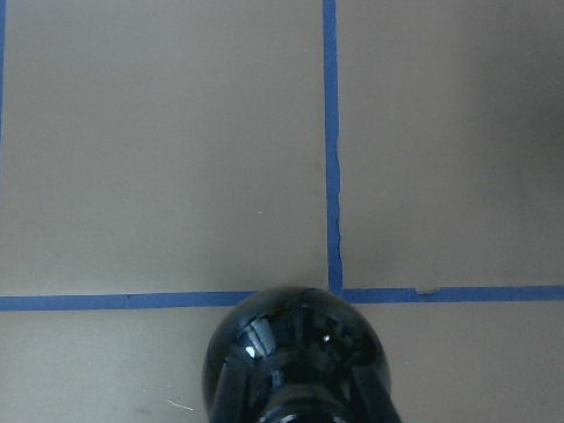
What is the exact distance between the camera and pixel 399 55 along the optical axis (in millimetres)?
396

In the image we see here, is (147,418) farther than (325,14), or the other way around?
(325,14)

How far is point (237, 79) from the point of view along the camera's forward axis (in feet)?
1.281

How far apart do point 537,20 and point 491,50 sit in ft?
0.137

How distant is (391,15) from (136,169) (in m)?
0.216

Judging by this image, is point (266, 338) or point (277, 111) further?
point (277, 111)

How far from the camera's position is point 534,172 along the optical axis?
0.390 meters

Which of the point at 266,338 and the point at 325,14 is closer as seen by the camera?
the point at 266,338

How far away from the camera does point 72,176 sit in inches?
14.92

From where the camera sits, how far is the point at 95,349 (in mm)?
367

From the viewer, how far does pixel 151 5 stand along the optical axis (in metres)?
0.395

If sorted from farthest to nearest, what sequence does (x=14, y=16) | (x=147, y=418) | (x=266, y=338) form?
(x=14, y=16), (x=147, y=418), (x=266, y=338)

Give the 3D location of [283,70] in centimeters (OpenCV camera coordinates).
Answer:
(0.1, -10.2, 39.2)

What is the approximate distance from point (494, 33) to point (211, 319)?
289 millimetres

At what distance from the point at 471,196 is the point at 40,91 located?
0.317 metres

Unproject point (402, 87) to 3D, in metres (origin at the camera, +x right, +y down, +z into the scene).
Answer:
(0.087, -0.090, 0.394)

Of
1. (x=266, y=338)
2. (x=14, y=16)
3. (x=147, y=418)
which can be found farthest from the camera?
(x=14, y=16)

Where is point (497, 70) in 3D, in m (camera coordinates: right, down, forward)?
(0.155, -0.102, 0.397)

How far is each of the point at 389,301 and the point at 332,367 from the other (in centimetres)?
20.9

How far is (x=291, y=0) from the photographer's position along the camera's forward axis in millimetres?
398

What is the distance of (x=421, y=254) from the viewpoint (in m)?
0.381

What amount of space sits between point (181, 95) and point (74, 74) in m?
0.080

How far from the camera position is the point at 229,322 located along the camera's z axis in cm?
21.2
